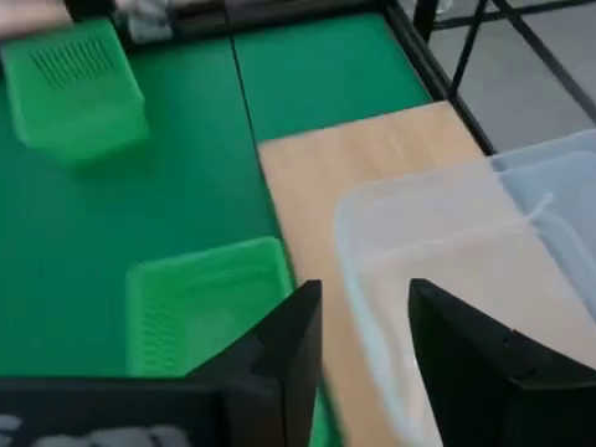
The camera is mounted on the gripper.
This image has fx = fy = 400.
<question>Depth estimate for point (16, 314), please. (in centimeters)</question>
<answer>35.1 cm</answer>
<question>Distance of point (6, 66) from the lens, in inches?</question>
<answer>16.8 in</answer>
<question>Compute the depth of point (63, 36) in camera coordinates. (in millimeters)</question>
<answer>463 mm</answer>
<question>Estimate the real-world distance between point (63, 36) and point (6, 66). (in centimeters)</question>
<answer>7.0 cm</answer>
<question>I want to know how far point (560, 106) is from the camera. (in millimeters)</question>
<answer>1555 mm</answer>
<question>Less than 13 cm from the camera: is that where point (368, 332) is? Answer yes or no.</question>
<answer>No</answer>
